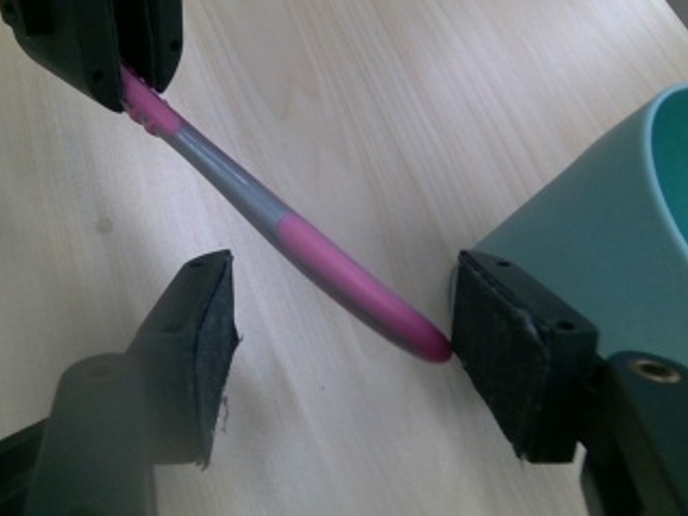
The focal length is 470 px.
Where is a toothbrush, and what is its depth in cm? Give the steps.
Location: (330, 267)
Endpoints: (123, 94), (441, 360)
Size in pixels = √((441 − 123)² + (360 − 94)²) = 415 px
Physical size ≈ 9.0 cm
Depth = focal length × physical size ÷ size in pixels = 470 × 9.0 ÷ 415 = 10.2 cm
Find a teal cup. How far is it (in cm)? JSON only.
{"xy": [633, 235], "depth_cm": 11.8}
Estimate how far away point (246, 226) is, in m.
0.19
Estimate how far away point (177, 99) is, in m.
0.20
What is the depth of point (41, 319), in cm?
15.6
